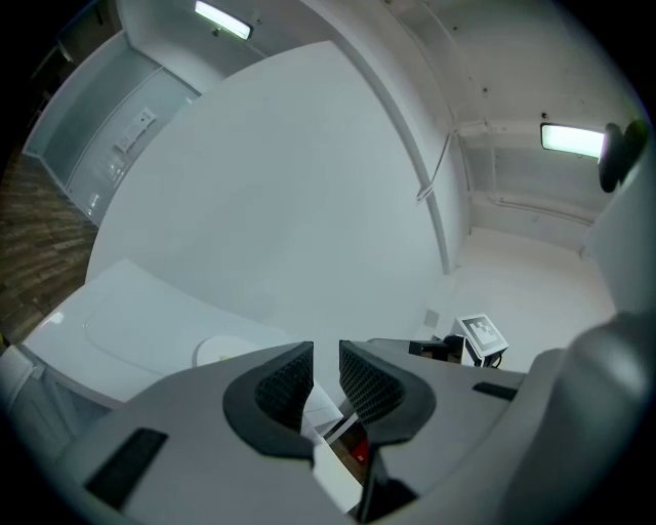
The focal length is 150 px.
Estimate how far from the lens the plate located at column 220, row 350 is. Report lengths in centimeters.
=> approximately 19.8 cm
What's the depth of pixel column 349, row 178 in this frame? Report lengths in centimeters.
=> approximately 58.8 cm
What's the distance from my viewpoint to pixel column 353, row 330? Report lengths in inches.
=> approximately 33.7 in
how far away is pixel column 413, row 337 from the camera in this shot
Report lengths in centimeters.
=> approximately 156.5 cm
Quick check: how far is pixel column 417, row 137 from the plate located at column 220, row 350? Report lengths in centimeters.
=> approximately 124.4 cm
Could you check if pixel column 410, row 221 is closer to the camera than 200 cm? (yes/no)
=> yes
